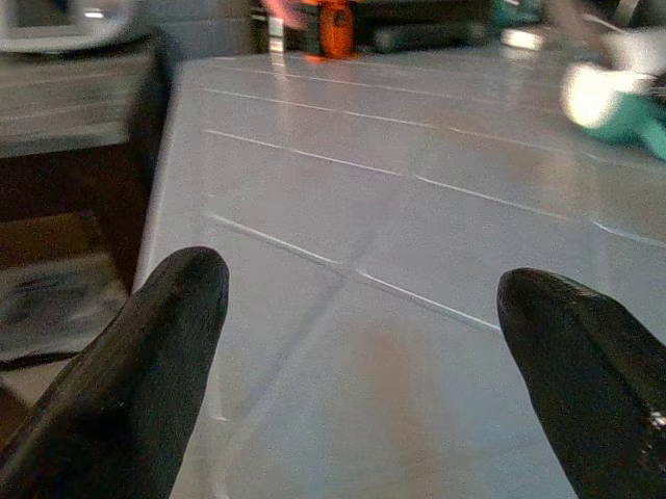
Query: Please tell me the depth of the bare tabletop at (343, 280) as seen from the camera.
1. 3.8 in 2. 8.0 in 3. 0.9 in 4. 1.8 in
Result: 2.
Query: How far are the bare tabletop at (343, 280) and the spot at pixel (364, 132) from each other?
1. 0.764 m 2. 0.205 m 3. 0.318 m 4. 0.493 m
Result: 2.
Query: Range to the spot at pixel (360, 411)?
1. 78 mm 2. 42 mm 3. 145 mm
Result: 3.
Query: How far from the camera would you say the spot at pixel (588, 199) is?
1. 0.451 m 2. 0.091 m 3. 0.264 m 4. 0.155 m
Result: 3.
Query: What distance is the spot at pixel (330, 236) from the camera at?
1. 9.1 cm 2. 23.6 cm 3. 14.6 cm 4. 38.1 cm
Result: 2.
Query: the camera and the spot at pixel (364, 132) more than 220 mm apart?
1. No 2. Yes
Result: 2.
